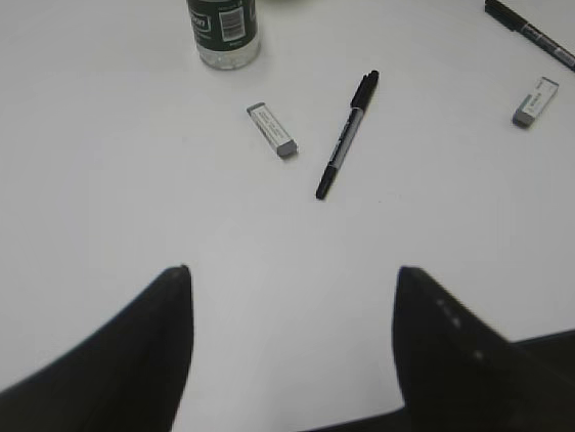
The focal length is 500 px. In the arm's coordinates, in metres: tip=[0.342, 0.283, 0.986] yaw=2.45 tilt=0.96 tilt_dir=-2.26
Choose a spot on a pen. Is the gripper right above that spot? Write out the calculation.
Pen: at (349, 133)
Going straight down, the gripper lands at: (285, 426)
Offset right in the image ~ 0.051 m
Offset up in the image ~ 0.214 m
Image right, in the arm's axes = (cos(yaw), sin(yaw)) = (cos(2.45), sin(2.45)) = (-0.770, 0.638)
Image up, in the arm's axes = (-sin(yaw), cos(yaw)) = (-0.638, -0.770)
Move = offset right * image right + offset up * image up = 0.051 * (-0.770, 0.638) + 0.214 * (-0.638, -0.770) = (-0.176, -0.132) m
Target = tip + move = (0.342, 0.283) + (-0.176, -0.132) = (0.166, 0.151) m
Distance to move = sqrt((-0.176)**2 + (-0.132)**2) = 0.220 m
Lined up (within 0.02 m)? 0.220 >= 0.02, so no
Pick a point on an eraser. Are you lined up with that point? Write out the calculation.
Eraser: at (271, 129)
Going straight down, the gripper lands at: (285, 426)
Offset right in the image ~ -0.012 m
Offset up in the image ~ 0.217 m
Image right, in the arm's axes = (cos(yaw), sin(yaw)) = (cos(2.45), sin(2.45)) = (-0.770, 0.638)
Image up, in the arm's axes = (-sin(yaw), cos(yaw)) = (-0.638, -0.770)
Move = offset right * image right + offset up * image up = -0.012 * (-0.770, 0.638) + 0.217 * (-0.638, -0.770) = (-0.129, -0.175) m
Target = tip + move = (0.342, 0.283) + (-0.129, -0.175) = (0.213, 0.108) m
Distance to move = sqrt((-0.129)**2 + (-0.175)**2) = 0.217 m
Lined up (within 0.02 m)? 0.217 >= 0.02, so no
